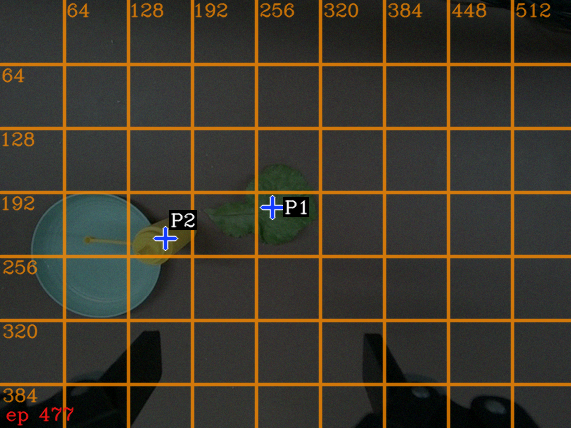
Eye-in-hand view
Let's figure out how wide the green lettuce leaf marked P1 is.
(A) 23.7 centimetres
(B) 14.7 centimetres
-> B
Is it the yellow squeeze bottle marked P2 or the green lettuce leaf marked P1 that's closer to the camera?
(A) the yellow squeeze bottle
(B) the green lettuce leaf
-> A
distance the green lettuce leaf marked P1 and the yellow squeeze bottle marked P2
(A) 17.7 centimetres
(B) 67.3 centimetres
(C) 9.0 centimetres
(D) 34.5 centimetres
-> A
